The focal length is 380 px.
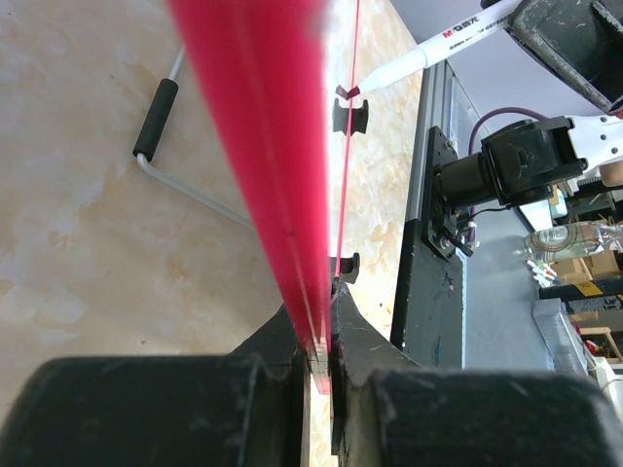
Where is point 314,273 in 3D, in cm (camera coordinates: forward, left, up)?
(6.7, 0.0, -0.7)

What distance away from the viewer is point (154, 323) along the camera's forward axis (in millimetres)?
186

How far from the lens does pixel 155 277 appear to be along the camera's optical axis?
19.1 centimetres

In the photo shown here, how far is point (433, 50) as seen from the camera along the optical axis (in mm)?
152

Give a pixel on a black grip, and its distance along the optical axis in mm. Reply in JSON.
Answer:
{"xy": [160, 122], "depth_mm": 206}

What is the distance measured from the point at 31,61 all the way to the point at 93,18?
0.143 feet

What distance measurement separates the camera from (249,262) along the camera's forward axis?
0.238m

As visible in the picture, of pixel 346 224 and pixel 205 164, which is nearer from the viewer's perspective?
pixel 205 164

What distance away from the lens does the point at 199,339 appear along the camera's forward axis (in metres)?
0.202

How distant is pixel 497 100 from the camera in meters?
0.647

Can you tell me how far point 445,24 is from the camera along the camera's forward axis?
2.033 feet

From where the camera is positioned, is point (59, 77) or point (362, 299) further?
point (362, 299)

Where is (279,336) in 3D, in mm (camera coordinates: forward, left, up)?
(89, 9, -24)

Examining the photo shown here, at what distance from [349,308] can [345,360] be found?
38 millimetres

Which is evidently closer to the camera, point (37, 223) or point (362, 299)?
point (37, 223)

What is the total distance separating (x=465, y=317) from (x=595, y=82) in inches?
13.28

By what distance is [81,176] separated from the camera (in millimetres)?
175

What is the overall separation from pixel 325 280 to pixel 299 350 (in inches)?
0.80
